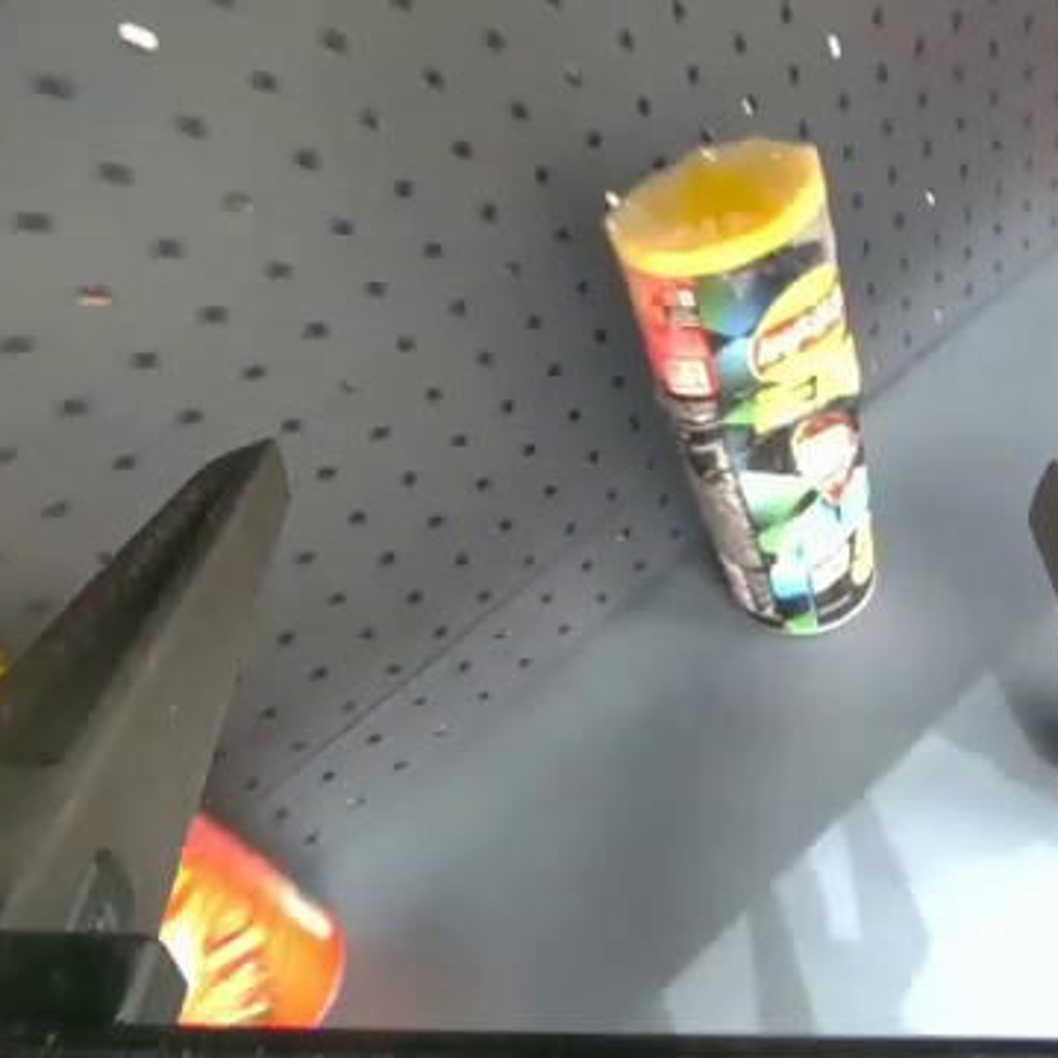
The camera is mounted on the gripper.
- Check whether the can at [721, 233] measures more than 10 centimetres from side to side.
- Nope.
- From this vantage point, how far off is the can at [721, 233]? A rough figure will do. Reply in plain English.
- The can at [721, 233] has a depth from the camera of 0.30 metres.
